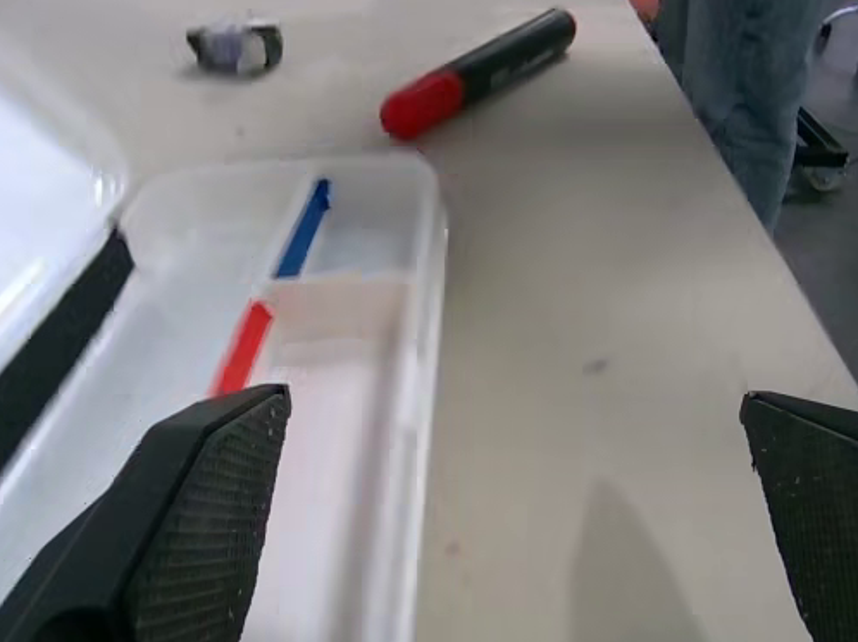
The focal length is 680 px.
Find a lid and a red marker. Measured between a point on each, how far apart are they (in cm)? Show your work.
Lid: pixel (21, 181), depth ≈ 16.1 cm
Red marker: pixel (531, 47), depth ≈ 27.9 cm
Difference across the image ≈ 16.0 cm
Depth difference = 27.9 − 16.1 = 11.8 cm
Total distance = √(difference across the image² + depth difference²) = √(16.0² + 11.8²) = 19.9 cm
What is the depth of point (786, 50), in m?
0.91
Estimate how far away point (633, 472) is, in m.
0.14
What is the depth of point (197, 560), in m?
0.07
